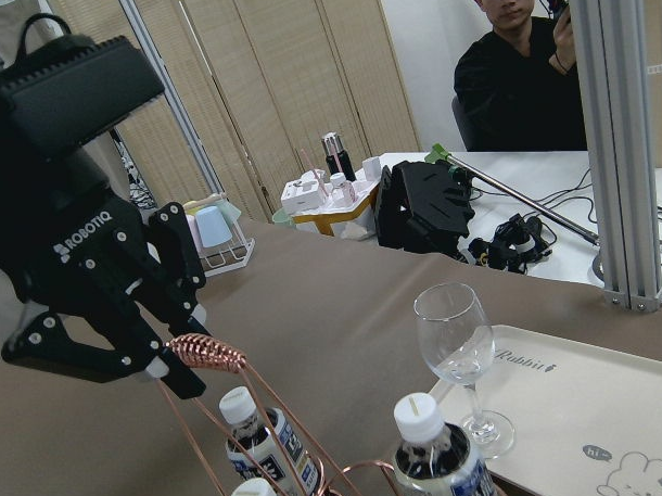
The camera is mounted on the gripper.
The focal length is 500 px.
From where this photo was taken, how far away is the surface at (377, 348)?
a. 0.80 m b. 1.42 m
a
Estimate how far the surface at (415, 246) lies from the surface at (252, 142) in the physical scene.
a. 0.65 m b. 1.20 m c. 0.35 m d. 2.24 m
b
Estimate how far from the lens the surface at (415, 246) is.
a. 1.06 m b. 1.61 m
a
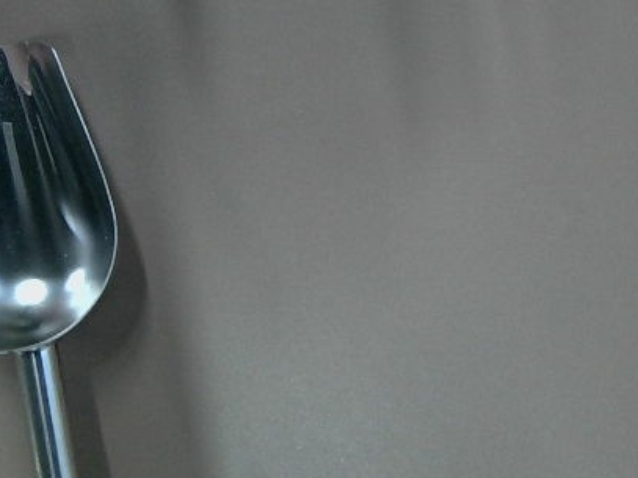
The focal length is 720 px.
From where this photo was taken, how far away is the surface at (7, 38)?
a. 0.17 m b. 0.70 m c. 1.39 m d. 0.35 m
d
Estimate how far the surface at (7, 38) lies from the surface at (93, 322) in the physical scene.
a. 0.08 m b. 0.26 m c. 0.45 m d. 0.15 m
d
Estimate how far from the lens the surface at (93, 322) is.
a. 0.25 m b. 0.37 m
b
